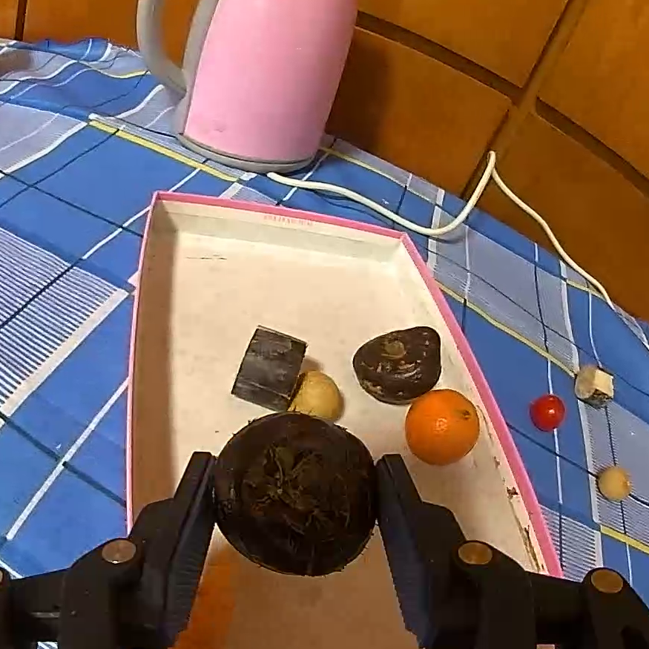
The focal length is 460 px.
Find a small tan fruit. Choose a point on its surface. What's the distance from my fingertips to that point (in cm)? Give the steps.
Where the fingertips would meet: at (294, 463), depth: about 13.1 cm
Small tan fruit: at (317, 397), depth: about 21.1 cm
Forward = object depth - fingertip depth = 21.1 - 13.1 = 8.0 cm
Right of the fingertips: about 1.0 cm
Down from the fingertips: about -1.0 cm
Total distance = sqrt(forward^2 + right^2 + down^2) = sqrt(8.0^2 + 1.0^2 + (-1.0)^2) = 8.1 cm
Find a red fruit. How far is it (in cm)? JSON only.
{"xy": [547, 411], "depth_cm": 28.6}
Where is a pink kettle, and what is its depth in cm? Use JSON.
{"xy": [275, 12], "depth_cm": 28.5}
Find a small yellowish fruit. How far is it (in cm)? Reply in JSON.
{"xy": [613, 478], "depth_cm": 26.5}
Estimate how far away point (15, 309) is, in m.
0.218
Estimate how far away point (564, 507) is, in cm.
25.1
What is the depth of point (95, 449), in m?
0.183
